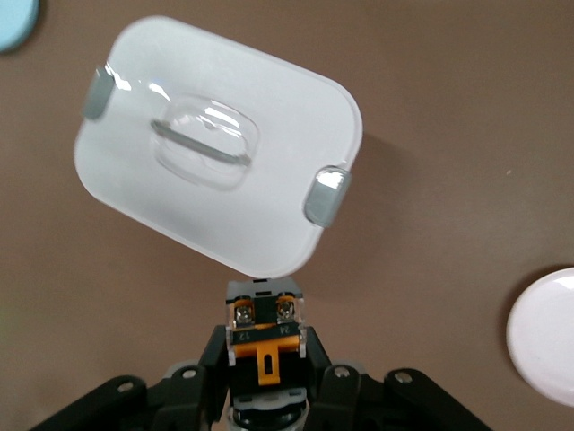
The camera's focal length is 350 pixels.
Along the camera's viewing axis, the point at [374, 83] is 51 centimetres out.
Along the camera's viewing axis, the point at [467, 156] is 49 centimetres out.
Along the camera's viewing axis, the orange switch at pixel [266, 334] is 12 centimetres out.
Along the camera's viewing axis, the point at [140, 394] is 11 centimetres out.
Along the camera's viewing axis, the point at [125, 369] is 59 centimetres out.
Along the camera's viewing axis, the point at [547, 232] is 47 centimetres out.
